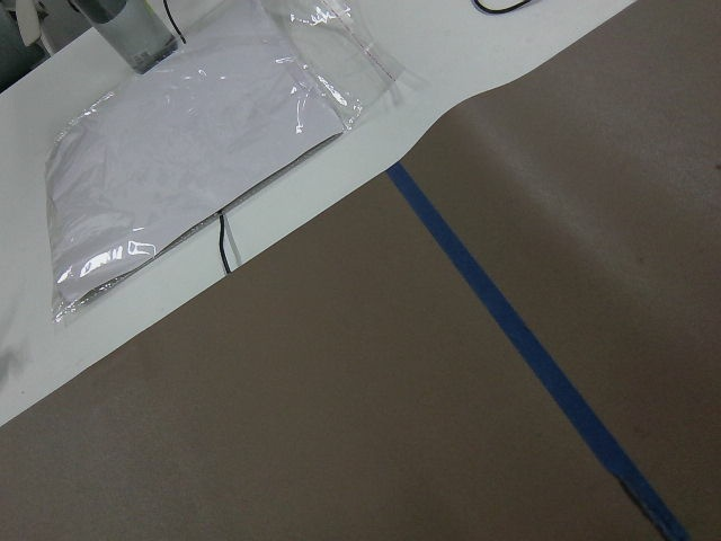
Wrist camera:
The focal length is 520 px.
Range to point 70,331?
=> Roughly 513 millimeters
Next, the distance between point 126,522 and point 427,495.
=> Roughly 164 millimeters
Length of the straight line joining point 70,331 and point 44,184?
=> Roughly 247 millimeters
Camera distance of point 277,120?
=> Roughly 542 millimeters
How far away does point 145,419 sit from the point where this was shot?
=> Roughly 302 millimeters
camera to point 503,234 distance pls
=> Roughly 271 millimeters
